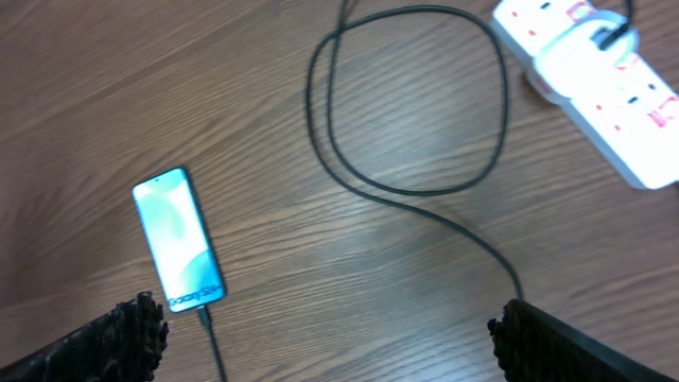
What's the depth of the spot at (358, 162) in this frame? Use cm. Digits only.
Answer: 35.6
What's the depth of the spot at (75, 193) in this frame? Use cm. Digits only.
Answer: 43.1
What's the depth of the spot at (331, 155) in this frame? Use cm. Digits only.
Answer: 36.1
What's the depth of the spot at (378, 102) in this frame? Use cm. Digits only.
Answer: 35.1
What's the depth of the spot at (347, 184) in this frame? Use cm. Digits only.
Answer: 35.8
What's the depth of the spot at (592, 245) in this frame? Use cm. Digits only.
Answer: 31.3
